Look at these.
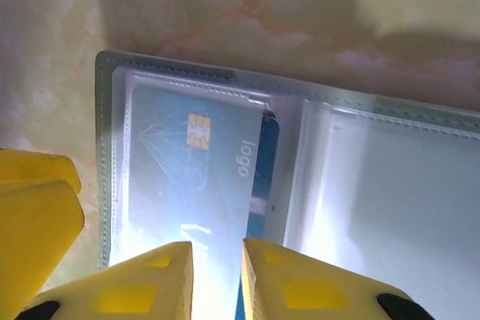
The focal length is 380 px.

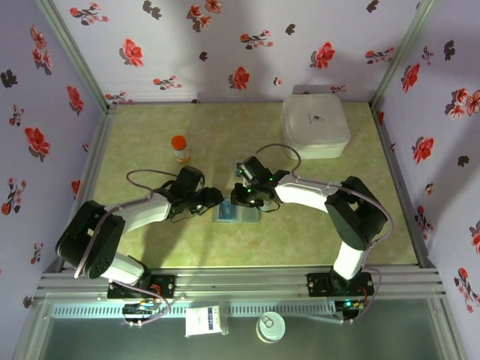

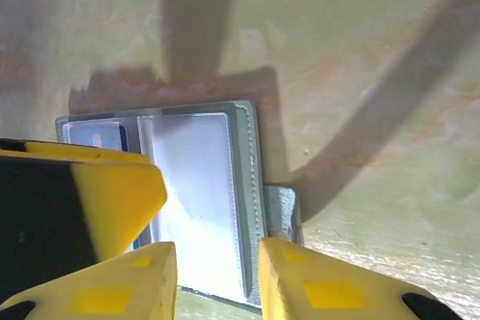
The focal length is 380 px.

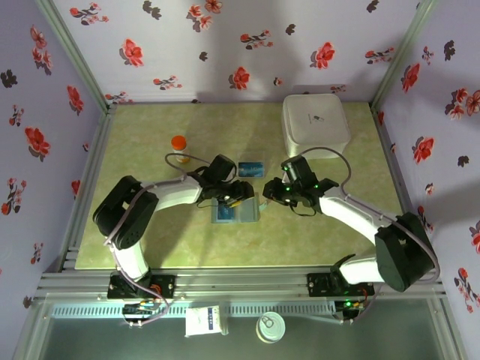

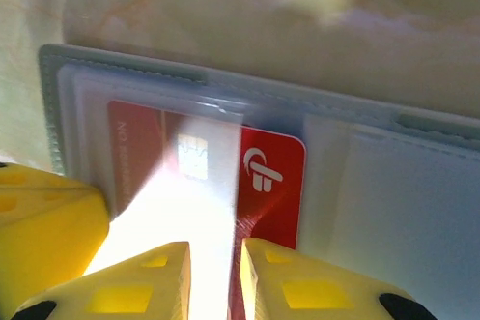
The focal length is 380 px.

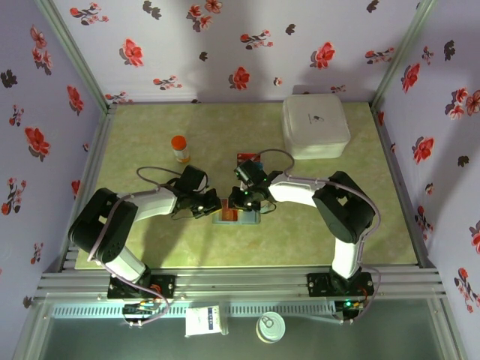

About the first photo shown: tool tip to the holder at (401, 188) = 5 centimeters
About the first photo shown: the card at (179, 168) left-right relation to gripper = left
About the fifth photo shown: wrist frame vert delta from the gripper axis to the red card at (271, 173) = up by 2 centimeters
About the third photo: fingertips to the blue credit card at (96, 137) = 16 centimeters
